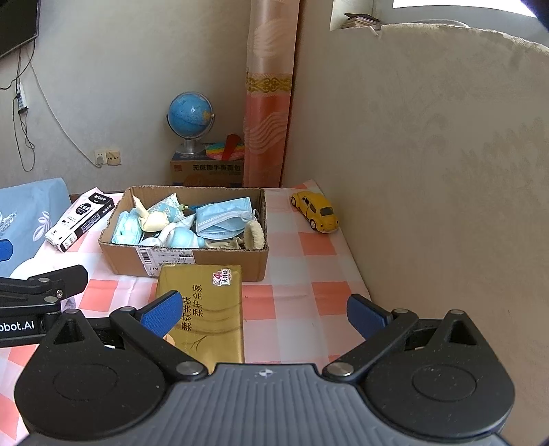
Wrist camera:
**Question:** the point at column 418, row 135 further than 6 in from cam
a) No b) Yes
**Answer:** b) Yes

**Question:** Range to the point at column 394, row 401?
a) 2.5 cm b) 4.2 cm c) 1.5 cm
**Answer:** b) 4.2 cm

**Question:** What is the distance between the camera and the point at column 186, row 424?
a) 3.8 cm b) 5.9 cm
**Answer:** a) 3.8 cm

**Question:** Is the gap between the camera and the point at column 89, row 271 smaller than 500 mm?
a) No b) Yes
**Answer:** b) Yes

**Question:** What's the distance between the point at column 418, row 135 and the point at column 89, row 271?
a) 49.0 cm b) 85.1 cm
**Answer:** a) 49.0 cm

